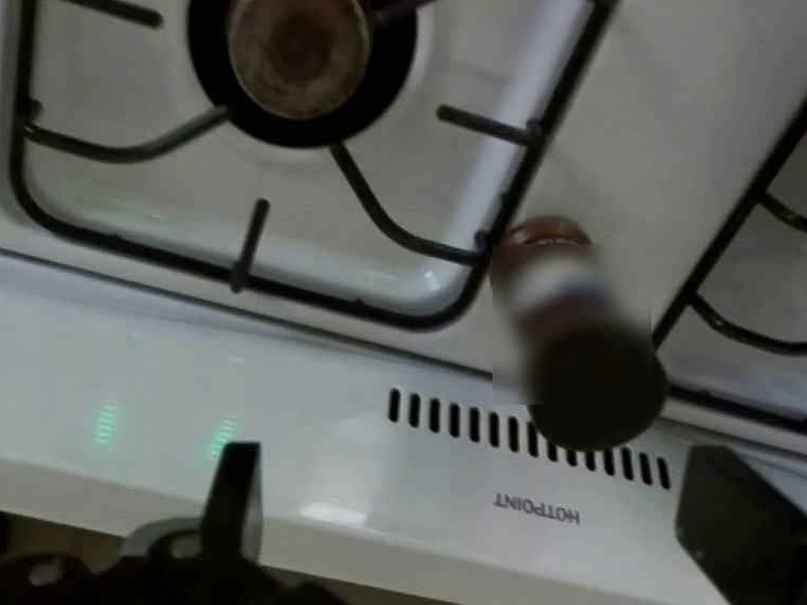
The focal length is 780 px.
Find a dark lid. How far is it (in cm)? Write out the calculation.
Position in the image: (595, 371)
Edges: (530, 410), (658, 361)
Size in pixels = sqrt((658 - 530)^2 + (410 - 361)^2) = 137 px
Actual size ≈ 4.7 cm
Distance = focal length * actual size / size in pixels = 780 * 4.7 / 137 = 26.8 cm
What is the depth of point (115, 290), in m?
0.390
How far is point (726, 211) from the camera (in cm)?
36.8
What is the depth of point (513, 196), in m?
0.365
